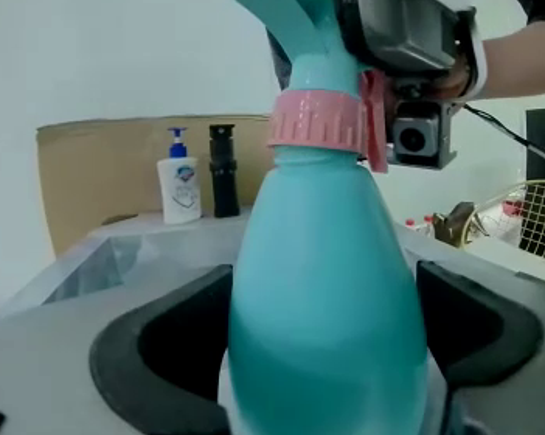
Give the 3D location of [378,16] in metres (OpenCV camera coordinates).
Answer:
(0.030, -0.059, 0.047)

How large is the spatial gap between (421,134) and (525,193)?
1.125 meters

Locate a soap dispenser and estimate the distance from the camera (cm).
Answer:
(180,177), 43.2 cm

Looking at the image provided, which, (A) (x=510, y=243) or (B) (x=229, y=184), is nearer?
(B) (x=229, y=184)

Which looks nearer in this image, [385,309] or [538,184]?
[385,309]

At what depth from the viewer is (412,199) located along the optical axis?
34.51 inches

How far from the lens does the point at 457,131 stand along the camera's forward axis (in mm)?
834

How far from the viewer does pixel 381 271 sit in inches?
2.56

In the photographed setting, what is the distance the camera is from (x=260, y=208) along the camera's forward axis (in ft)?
0.257

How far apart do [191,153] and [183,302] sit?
518 mm

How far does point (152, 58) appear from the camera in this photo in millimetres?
452

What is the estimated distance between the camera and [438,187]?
89.5 cm

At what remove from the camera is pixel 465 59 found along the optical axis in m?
0.093

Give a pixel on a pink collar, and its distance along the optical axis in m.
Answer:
(322, 118), 0.061 m

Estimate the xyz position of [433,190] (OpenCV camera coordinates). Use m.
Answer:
(0.715, -0.088, 0.894)

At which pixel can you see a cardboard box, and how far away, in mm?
(109, 174), 514 mm

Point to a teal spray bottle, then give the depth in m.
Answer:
(326, 330), 0.064 m

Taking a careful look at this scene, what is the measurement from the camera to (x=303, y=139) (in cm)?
6.4

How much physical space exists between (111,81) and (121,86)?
0.100 feet

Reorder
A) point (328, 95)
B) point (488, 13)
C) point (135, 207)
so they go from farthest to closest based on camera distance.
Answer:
point (488, 13), point (135, 207), point (328, 95)

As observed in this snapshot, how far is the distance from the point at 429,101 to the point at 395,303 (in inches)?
5.54
